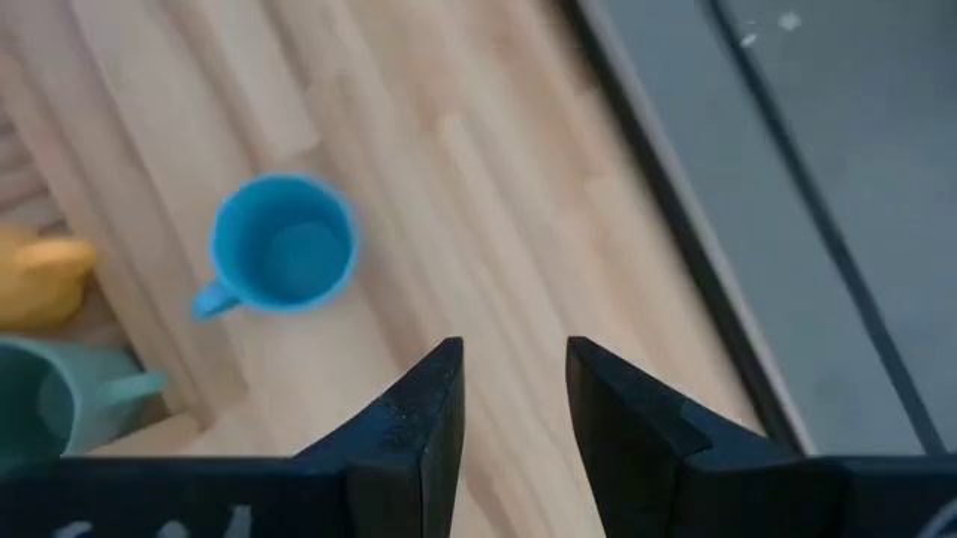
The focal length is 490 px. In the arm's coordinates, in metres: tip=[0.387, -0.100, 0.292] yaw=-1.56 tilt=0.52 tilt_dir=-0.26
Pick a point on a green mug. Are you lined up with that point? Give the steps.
Green mug: at (75, 387)
Spot straight below the gripper: (434, 346)
Offset right in the image ≈ -0.205 m
Offset up in the image ≈ -0.023 m
Image right, in the arm's axes = (cos(yaw), sin(yaw)) = (cos(-1.56), sin(-1.56)) = (0.011, -1.000)
Image up, in the arm's axes = (-sin(yaw), cos(yaw)) = (1.000, 0.011)
Move = offset right × image right + offset up × image up = -0.205 × (0.011, -1.000) + (-0.023) × (1.000, 0.011) = (-0.025, 0.205) m
Goal = tip + move = (0.387, -0.100) + (-0.025, 0.205) = (0.362, 0.105) m
Length of the move = √((-0.025)² + 0.205²) = 0.207 m
Lined up (within 0.02 m)? 0.207 ≥ 0.02, so no
